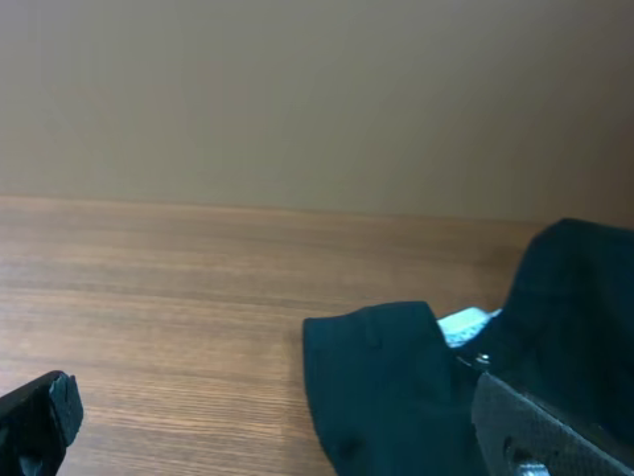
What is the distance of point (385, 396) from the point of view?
28.1 cm

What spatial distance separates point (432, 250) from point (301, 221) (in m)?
0.17

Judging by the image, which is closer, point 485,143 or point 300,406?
point 300,406

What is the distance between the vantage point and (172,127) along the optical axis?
0.56 m

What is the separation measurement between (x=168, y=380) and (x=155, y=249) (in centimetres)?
21.3

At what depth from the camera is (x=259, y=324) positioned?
392 mm

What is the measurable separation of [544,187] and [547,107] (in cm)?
11.0

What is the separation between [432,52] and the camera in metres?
0.52

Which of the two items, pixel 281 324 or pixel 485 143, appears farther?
pixel 485 143

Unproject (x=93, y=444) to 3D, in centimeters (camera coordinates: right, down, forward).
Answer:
(-14.8, 13.6, 26.8)

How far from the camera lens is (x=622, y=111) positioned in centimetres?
56.6

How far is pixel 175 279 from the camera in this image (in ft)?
1.46

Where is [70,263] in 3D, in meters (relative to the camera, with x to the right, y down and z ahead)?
(-0.277, 0.029, 0.456)

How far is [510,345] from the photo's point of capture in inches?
15.08

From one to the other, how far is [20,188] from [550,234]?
68.9cm

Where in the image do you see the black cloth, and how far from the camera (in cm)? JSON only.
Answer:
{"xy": [414, 385], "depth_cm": 28.7}

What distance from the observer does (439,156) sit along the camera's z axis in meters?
0.59

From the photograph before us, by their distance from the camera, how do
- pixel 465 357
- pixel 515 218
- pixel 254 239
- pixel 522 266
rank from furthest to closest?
pixel 515 218 → pixel 254 239 → pixel 522 266 → pixel 465 357
